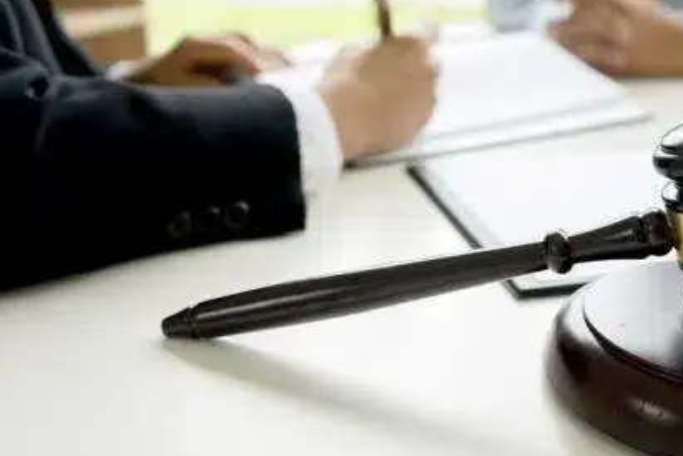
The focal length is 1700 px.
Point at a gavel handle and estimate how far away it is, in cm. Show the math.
Location: (417, 280)
Opposite edges: (163, 330), (667, 230)
Size in the image = √((667 − 163)² + (330 − 230)²) = 514 px
True size ≈ 16.9 cm
Depth = focal length × true size / size in the image = 1700 × 16.9 / 514 = 55.9 cm
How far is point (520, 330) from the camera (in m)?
0.598
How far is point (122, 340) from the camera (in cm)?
60.0
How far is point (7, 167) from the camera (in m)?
0.655
